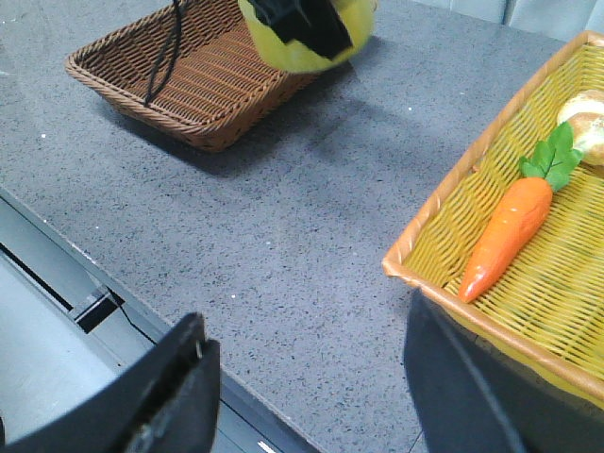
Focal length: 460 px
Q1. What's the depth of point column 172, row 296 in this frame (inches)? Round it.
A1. 16 in

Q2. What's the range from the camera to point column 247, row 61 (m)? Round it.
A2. 0.63 m

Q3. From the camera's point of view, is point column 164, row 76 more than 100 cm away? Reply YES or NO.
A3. NO

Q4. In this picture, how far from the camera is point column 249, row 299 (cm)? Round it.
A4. 39 cm

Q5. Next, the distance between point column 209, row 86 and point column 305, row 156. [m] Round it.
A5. 0.17 m

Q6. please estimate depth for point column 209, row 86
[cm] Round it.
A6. 59 cm

